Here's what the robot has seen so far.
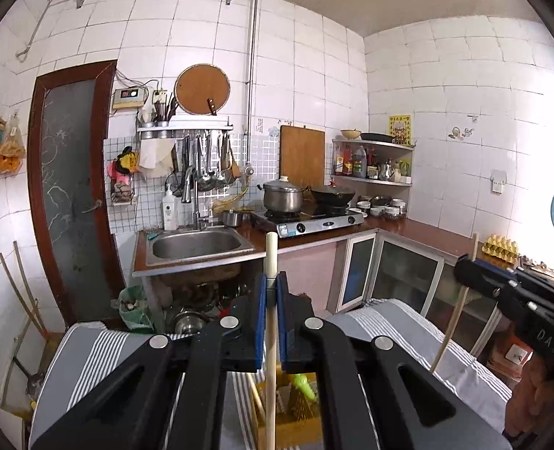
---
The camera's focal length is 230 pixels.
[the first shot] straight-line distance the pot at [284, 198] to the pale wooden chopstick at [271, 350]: 1.18 meters.
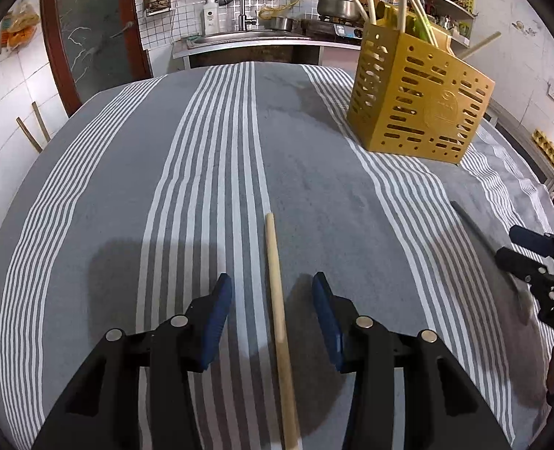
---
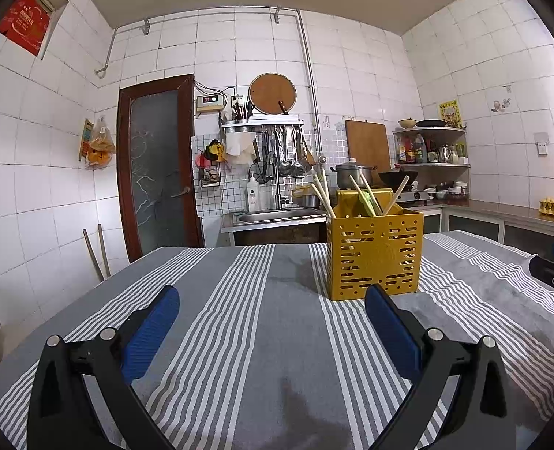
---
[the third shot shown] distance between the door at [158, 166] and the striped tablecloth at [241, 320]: 1.55 meters.
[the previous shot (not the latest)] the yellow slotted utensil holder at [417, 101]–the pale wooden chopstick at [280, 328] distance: 0.22 meters.
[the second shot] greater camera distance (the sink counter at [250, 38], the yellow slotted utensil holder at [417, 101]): The sink counter.
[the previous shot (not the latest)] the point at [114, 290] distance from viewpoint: 0.11 meters.
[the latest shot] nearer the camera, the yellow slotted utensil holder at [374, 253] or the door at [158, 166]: The yellow slotted utensil holder.
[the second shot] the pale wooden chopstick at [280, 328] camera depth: 0.11 meters.
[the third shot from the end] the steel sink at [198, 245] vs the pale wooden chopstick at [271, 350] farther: The steel sink.
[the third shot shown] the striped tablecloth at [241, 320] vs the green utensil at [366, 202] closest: The striped tablecloth.
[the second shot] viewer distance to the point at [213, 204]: 0.16 meters.
